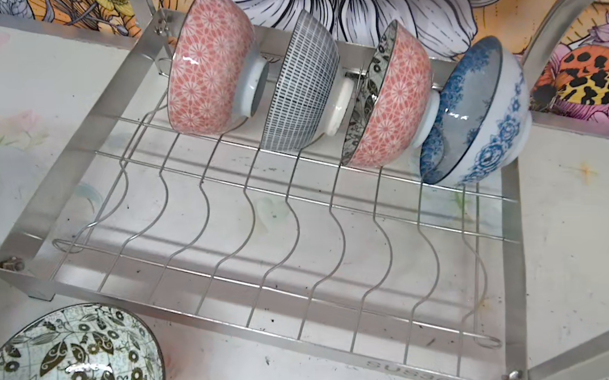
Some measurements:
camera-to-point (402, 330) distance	12.0in
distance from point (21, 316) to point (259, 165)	9.3in
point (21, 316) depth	12.7in
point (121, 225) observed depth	14.5in
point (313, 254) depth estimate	13.6in
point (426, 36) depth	17.0in
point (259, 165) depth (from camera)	15.8in
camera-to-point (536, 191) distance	14.8in
